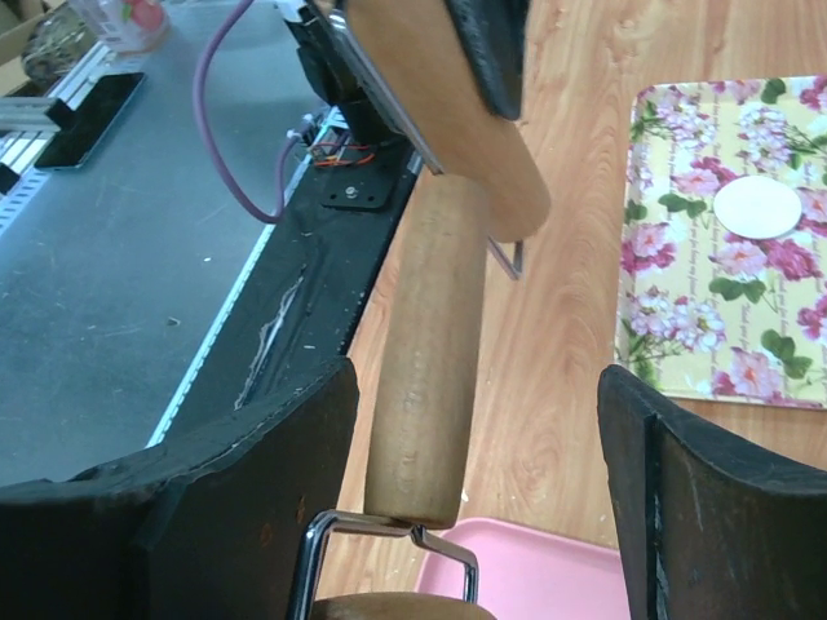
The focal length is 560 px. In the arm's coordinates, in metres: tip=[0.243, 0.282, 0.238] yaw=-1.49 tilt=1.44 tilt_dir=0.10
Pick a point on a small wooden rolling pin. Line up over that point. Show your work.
Small wooden rolling pin: pixel (477, 200)
Going straight down, the gripper lands at: (474, 374)
Error right in the picture: about 0.005 m
Error up in the picture: about 0.040 m
Picture right, in the arm's axes = (cos(yaw), sin(yaw)) = (cos(-1.49), sin(-1.49)) = (0.081, -0.997)
Picture up, in the arm's axes = (-sin(yaw), cos(yaw)) = (0.997, 0.081)
Move = error right * picture right + error up * picture up = 0.005 * (0.081, -0.997) + 0.040 * (0.997, 0.081) = (0.040, -0.002) m
New position = tip + move = (0.243, 0.282) + (0.040, -0.002) = (0.283, 0.280) m
Distance to move = sqrt(0.040^2 + (-0.002)^2) = 0.040 m
Lined up before moving (within 0.02 m)? 0.040 >= 0.02, so no
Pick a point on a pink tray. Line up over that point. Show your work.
Pink tray: pixel (549, 575)
Going straight down, the gripper lands at: (474, 374)
Error right in the picture: about 0.002 m
Error up in the picture: about -0.026 m
Picture right, in the arm's axes = (cos(yaw), sin(yaw)) = (cos(-1.49), sin(-1.49)) = (0.081, -0.997)
Picture up, in the arm's axes = (-sin(yaw), cos(yaw)) = (0.997, 0.081)
Move = error right * picture right + error up * picture up = 0.002 * (0.081, -0.997) + (-0.026) * (0.997, 0.081) = (-0.026, -0.004) m
New position = tip + move = (0.243, 0.282) + (-0.026, -0.004) = (0.217, 0.278) m
Distance to move = sqrt((-0.026)^2 + (-0.004)^2) = 0.026 m
Lined up before moving (within 0.02 m)? 0.026 >= 0.02, so no
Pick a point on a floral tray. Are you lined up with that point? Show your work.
Floral tray: pixel (816, 317)
Going straight down, the gripper lands at: (474, 374)
Error right in the picture: about 0.187 m
Error up in the picture: about 0.125 m
Picture right, in the arm's axes = (cos(yaw), sin(yaw)) = (cos(-1.49), sin(-1.49)) = (0.081, -0.997)
Picture up, in the arm's axes = (-sin(yaw), cos(yaw)) = (0.997, 0.081)
Move = error right * picture right + error up * picture up = 0.187 * (0.081, -0.997) + 0.125 * (0.997, 0.081) = (0.140, -0.176) m
New position = tip + move = (0.243, 0.282) + (0.140, -0.176) = (0.383, 0.106) m
Distance to move = sqrt(0.140^2 + (-0.176)^2) = 0.225 m
Lined up (within 0.02 m)? 0.225 >= 0.02, so no
